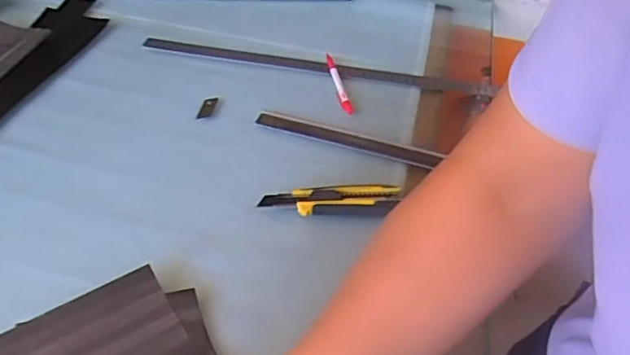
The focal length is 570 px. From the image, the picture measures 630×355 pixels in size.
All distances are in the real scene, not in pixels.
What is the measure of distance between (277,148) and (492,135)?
14.86 inches

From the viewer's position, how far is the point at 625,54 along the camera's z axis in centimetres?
24.6

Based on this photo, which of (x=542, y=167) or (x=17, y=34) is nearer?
(x=542, y=167)

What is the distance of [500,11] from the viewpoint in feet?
3.37

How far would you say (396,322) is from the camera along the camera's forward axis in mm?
328

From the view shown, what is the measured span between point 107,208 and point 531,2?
0.82 metres

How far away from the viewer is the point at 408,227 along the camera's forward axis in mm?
338

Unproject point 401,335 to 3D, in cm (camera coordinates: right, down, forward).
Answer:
(5.0, 9.2, 32.8)

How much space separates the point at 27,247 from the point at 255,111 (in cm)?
30.4

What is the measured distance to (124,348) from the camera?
470 mm

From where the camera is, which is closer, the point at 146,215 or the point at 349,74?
the point at 146,215

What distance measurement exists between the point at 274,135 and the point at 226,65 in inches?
6.28

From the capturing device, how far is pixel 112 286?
491 millimetres

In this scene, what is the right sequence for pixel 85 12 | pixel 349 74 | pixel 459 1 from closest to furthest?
pixel 349 74
pixel 85 12
pixel 459 1

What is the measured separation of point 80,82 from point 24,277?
31.3 centimetres

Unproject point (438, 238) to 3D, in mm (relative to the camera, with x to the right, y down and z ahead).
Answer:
(73, 36, 334)

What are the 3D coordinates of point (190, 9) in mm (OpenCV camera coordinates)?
(-218, -293, 985)

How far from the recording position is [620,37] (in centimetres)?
24.6

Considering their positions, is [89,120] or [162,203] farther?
[89,120]

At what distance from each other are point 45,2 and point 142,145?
41.8cm

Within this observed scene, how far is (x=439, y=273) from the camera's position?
1.091 ft

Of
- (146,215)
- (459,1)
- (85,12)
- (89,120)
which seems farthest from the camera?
(459,1)

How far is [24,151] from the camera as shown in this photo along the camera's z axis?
652 mm
